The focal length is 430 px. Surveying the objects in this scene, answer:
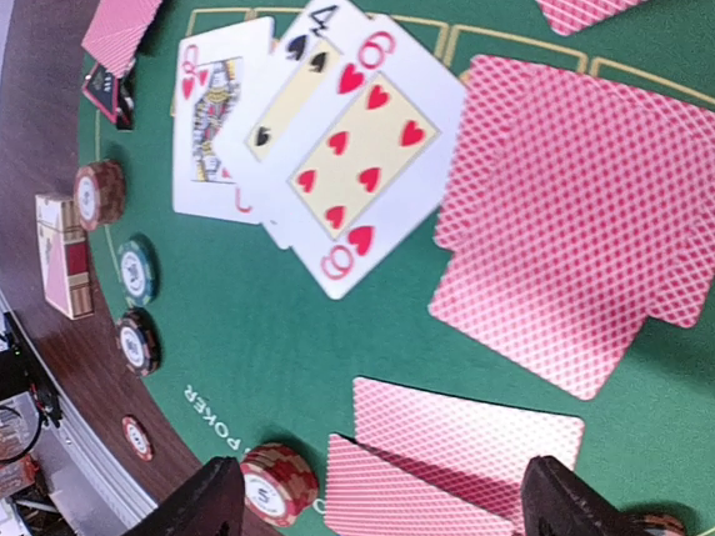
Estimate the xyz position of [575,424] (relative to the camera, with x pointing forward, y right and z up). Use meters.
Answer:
(0.122, 0.072, -0.053)

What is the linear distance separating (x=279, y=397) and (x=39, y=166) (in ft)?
1.090

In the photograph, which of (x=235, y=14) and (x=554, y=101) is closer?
(x=554, y=101)

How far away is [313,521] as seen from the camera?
0.201 metres

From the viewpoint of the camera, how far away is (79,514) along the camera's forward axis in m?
0.547

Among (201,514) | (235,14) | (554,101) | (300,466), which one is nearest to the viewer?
(201,514)

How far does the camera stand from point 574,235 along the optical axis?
0.113 meters

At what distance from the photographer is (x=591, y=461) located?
0.121 meters

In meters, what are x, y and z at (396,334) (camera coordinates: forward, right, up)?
(0.151, 0.014, -0.024)

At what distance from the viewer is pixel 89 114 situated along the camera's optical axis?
242mm

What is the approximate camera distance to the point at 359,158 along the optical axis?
144 millimetres

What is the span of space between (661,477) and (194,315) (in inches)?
8.73

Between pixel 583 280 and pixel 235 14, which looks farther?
pixel 235 14

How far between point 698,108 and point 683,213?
0.031 meters

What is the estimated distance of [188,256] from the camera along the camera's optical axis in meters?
0.204

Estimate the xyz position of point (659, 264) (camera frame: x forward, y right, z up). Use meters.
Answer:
(0.101, 0.087, 0.001)

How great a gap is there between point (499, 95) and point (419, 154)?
0.032 m

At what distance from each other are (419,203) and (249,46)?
101mm

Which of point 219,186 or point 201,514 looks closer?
point 201,514

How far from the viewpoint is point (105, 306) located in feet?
0.903

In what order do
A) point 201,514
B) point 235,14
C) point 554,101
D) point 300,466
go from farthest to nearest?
point 300,466
point 235,14
point 554,101
point 201,514

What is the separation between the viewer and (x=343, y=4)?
13.4 cm

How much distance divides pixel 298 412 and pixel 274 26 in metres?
0.168
